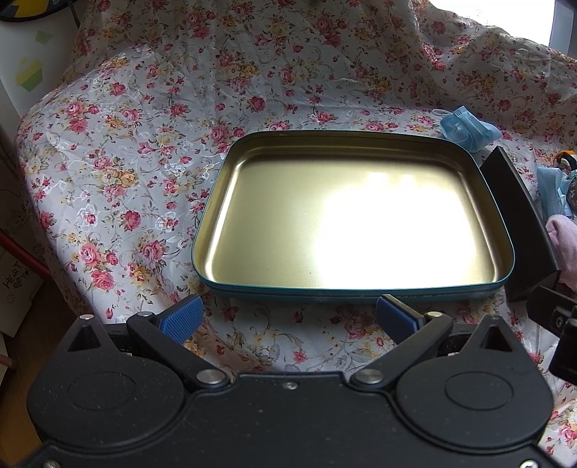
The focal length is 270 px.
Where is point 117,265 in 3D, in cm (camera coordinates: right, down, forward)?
(-19.2, 3.5, 25.1)

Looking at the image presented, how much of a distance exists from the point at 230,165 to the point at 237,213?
0.218ft

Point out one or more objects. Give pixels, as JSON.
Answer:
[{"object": "tin tray", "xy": [230, 284]}]

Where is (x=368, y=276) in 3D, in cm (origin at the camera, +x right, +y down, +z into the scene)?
(6.7, 3.7, 22.8)

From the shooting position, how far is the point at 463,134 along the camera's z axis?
0.967 ft

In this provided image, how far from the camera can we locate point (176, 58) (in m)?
0.337

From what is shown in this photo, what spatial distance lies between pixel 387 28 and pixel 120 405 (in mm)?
532

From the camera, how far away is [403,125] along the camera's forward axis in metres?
0.365

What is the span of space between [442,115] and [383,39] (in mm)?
169

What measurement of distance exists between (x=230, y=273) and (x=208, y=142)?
0.220 meters

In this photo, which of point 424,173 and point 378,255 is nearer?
point 378,255

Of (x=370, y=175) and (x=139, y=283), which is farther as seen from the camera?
(x=370, y=175)

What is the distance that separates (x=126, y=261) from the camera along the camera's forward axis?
0.857ft

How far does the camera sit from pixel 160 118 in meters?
0.339

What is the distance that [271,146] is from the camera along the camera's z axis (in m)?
0.331

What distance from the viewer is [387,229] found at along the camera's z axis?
0.835ft

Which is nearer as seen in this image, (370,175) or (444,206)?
(444,206)

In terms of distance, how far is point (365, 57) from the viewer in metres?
0.368
